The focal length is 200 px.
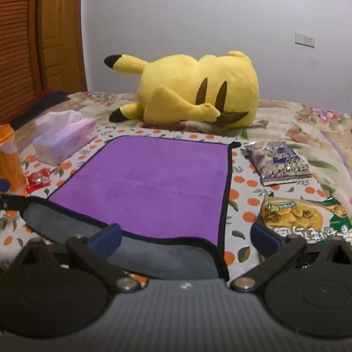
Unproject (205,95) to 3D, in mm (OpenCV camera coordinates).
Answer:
(83, -230, 536)

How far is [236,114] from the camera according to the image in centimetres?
53.0

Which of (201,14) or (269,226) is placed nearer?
(269,226)

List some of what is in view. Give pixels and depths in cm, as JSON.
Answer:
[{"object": "purple snack bag", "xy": [278, 162], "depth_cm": 34.4}]

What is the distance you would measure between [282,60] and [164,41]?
97.1 centimetres

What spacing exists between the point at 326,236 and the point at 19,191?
516 mm

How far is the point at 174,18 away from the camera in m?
1.25

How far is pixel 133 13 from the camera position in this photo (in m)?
1.29

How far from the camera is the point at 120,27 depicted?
1389mm

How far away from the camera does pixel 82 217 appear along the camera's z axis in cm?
24.4

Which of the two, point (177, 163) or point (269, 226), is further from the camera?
point (177, 163)

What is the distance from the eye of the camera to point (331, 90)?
45.86 inches

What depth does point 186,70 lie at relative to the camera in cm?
54.1

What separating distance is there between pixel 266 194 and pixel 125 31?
1.82 meters

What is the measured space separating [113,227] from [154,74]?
55.2 cm

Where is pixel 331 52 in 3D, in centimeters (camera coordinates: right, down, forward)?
(120.9, -99.6, 99.1)

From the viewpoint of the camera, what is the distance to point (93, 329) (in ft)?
0.11

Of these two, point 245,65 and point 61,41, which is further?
point 61,41
